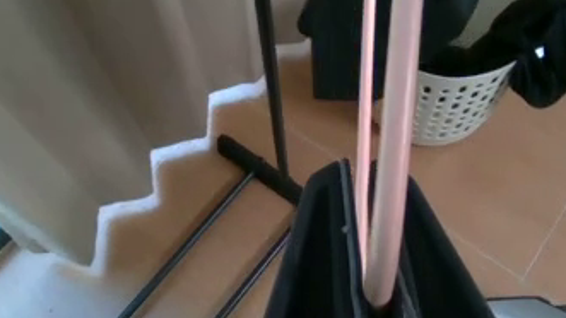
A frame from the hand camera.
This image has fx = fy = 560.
the point at (x=501, y=229) depth value: 1.18 m
the point at (x=142, y=98) z distance from camera: 1.13 m
the point at (x=62, y=192) z-depth: 1.04 m
point-to-point distance the point at (x=175, y=231)–the point at (x=187, y=214): 0.05 m
the point at (x=199, y=185) distance from viewpoint: 1.29 m
true distance the point at (x=142, y=98) to the point at (x=224, y=36): 0.23 m
the point at (x=175, y=231) distance from viewpoint: 1.24 m
